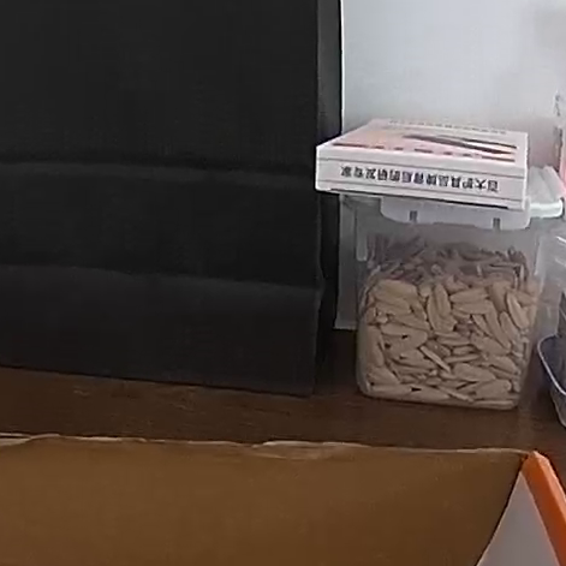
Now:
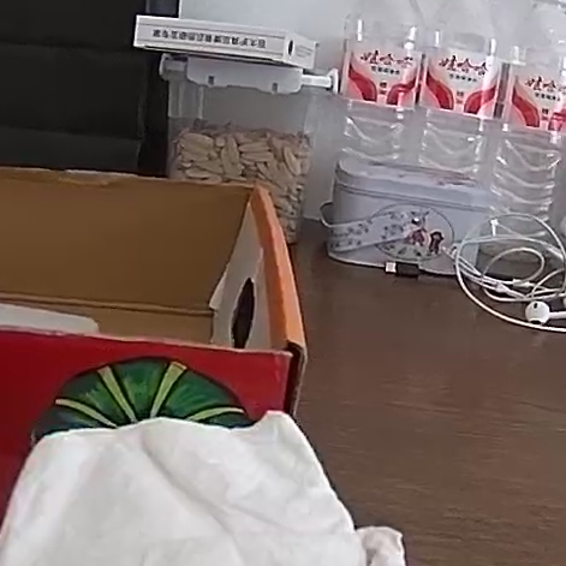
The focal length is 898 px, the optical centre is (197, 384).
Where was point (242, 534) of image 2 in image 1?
out of view
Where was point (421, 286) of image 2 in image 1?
out of view
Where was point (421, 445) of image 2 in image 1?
out of view
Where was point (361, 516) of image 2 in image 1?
out of view
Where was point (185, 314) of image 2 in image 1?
out of view
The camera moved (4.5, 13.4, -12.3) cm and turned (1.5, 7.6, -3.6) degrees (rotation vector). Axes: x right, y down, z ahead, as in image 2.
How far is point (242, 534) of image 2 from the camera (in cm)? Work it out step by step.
In image 1: out of view, so can't triangulate
Estimated depth ≈ 14.4 cm
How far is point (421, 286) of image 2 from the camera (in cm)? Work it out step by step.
In image 1: out of view, so can't triangulate
Estimated depth ≈ 56.8 cm
